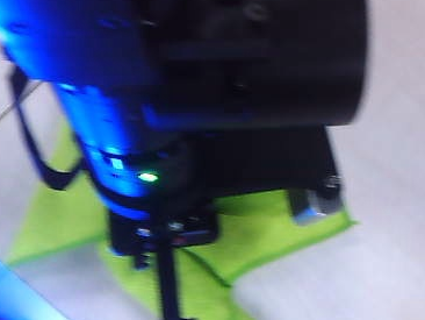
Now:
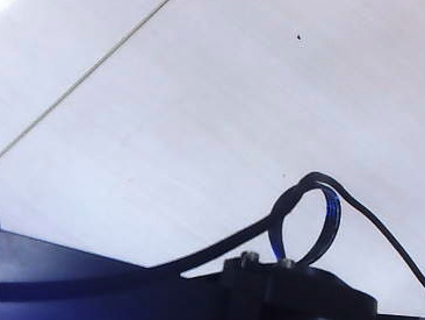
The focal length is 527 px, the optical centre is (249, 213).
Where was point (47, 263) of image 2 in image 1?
moved
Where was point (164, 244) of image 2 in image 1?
hidden
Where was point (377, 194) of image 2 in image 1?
[373, 178]
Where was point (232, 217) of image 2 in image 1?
hidden
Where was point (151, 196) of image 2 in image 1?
hidden
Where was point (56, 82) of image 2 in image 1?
hidden
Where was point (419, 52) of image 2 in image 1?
[419, 35]
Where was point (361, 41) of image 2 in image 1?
hidden
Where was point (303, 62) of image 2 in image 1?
hidden
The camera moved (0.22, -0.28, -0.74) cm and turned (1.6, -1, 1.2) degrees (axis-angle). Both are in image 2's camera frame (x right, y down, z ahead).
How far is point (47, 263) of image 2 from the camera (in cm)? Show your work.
Same point in image 1: it moved, so can't triangulate
Estimated depth ≈ 12.3 cm
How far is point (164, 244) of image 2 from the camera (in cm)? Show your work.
Same point in image 1: hidden, so can't triangulate
Estimated depth ≈ 37.5 cm
